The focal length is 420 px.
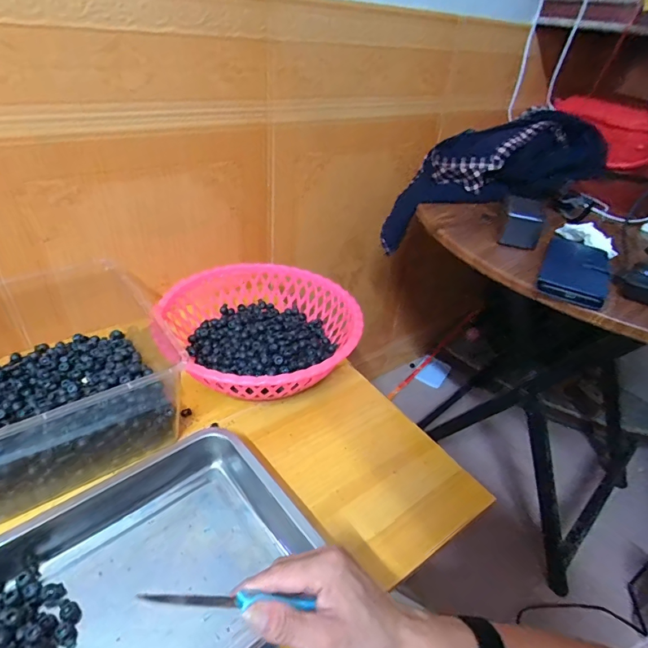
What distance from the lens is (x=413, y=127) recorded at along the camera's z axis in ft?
3.02

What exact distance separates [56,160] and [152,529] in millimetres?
500

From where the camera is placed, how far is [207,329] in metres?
0.69

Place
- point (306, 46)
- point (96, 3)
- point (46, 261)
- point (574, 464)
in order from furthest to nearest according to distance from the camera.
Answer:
1. point (574, 464)
2. point (306, 46)
3. point (46, 261)
4. point (96, 3)

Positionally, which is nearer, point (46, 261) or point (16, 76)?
point (16, 76)

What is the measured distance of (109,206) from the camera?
660 millimetres

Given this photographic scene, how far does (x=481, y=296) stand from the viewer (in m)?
1.41

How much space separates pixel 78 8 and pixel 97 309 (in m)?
0.41

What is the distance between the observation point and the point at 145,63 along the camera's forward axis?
584 mm

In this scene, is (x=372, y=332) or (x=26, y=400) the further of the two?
(x=372, y=332)

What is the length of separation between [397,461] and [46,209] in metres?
0.61

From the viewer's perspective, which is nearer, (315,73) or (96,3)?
(96,3)

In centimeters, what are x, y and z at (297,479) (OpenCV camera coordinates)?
(-3.3, 19.7, 53.6)

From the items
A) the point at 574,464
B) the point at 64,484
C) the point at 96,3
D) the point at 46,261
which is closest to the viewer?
the point at 64,484

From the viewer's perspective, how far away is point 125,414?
1.645 ft

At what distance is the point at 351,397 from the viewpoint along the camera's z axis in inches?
25.72

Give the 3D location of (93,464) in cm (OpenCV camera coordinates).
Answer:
(-26.2, 16.0, 48.3)

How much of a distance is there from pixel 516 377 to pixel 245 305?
1.11 meters

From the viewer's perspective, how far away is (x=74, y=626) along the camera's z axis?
38.9cm

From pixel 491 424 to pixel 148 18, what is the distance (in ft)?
4.12

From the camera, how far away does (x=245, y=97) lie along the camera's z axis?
2.266 feet

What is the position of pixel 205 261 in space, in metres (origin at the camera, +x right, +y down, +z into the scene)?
(-0.220, -0.116, 0.789)

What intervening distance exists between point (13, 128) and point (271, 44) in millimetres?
394
